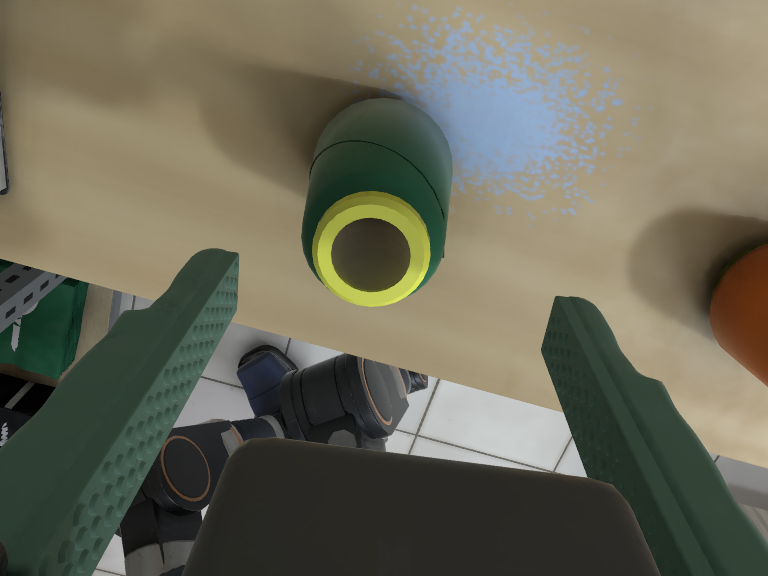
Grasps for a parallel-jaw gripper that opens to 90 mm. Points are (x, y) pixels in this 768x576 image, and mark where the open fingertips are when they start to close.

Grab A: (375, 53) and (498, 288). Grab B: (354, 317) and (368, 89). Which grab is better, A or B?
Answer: B

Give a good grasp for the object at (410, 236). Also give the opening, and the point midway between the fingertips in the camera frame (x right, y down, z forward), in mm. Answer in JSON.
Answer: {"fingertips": [[279, 187], [478, 225]], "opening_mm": 68, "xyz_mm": [-1, -28, 218]}

